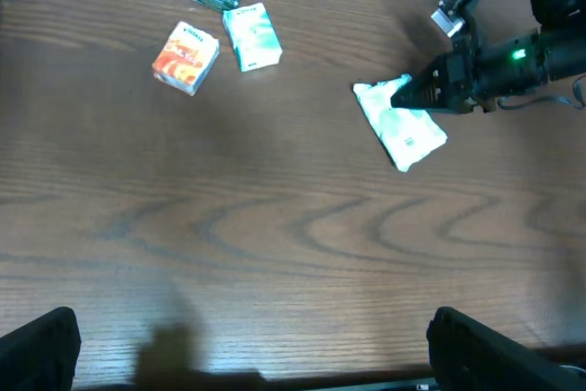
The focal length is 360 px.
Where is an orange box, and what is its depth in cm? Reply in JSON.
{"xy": [188, 54], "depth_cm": 41.8}
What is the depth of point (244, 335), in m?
0.39
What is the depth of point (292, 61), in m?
0.47
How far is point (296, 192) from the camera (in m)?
0.44
